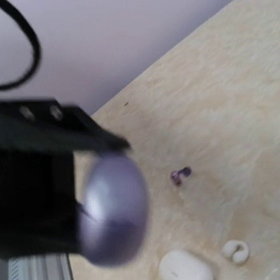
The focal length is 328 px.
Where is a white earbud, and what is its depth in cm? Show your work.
Position in the image: (236, 251)
Endpoints: (225, 243), (247, 258)
Apparent size = sqrt((247 - 225)^2 + (258 - 243)^2) = 27 px
Real size ≈ 2.6 cm
Distance from the camera = focal length * real size / apparent size = 328 * 2.6 / 27 = 31.6 cm
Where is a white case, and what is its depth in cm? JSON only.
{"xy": [186, 274], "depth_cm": 31.1}
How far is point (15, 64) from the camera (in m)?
0.742
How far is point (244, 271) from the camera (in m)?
0.300
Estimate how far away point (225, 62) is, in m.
0.596
